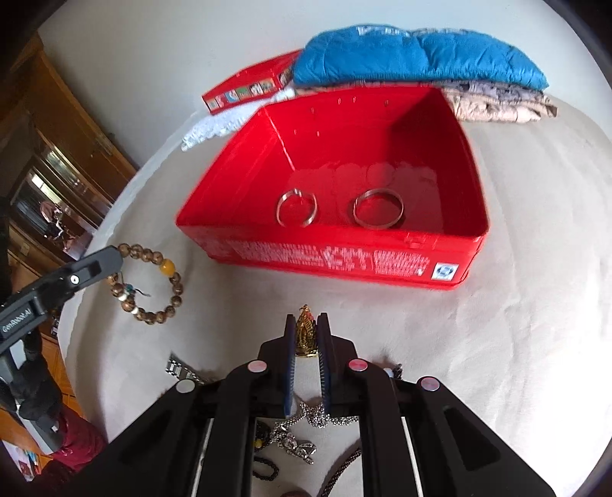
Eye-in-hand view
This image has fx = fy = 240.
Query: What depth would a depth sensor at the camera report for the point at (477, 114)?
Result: 8.7 in
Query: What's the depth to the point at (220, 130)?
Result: 17.3 in
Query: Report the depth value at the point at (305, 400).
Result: 5.9 in
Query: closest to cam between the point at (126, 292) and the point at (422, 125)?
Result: the point at (126, 292)
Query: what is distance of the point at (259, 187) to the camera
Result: 11.3 in
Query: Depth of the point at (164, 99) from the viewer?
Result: 28.3 in
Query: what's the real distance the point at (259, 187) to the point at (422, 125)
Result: 9.1 in
